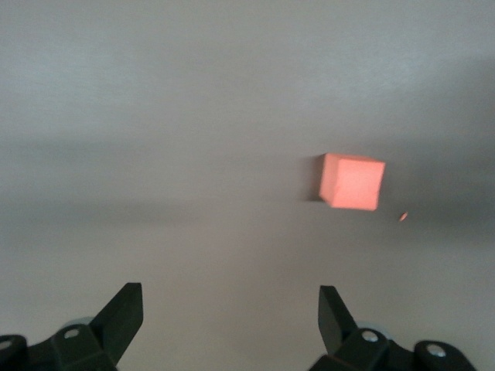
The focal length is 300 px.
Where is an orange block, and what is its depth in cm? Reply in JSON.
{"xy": [353, 182], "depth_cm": 37.4}
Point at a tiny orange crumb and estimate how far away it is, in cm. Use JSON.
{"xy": [402, 216], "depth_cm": 45.0}
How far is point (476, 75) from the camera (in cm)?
40.1
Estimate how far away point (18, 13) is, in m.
0.365
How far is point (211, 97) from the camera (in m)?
0.397
